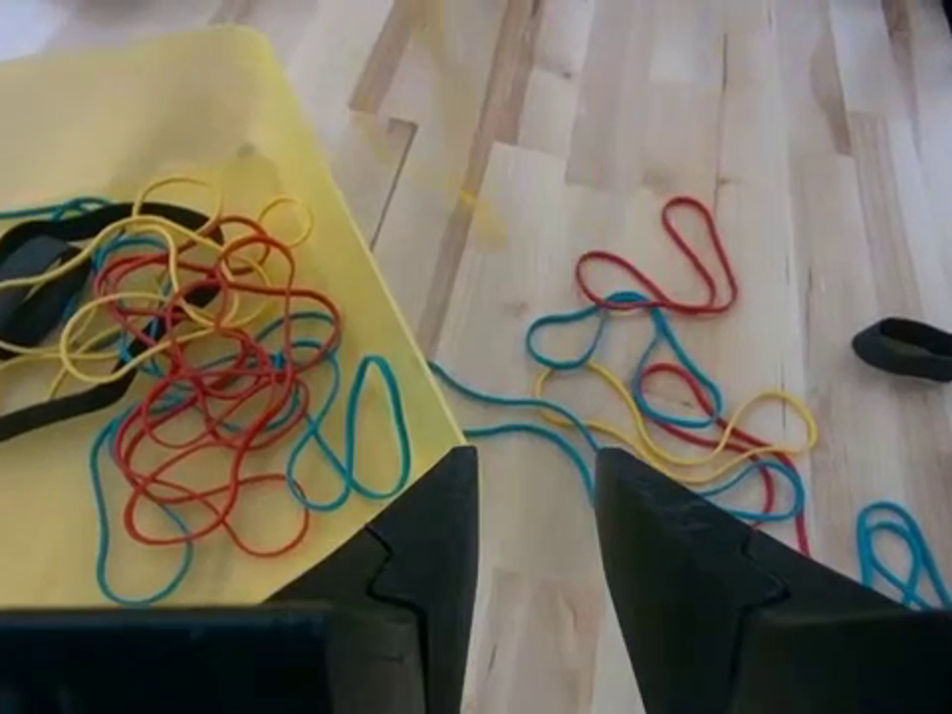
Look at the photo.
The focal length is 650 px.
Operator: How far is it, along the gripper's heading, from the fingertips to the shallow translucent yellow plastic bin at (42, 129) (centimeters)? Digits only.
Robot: 21.9
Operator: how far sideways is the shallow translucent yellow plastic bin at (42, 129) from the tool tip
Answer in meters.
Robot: left: 0.216
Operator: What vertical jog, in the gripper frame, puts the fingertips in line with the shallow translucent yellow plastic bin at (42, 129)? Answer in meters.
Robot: up: 0.057
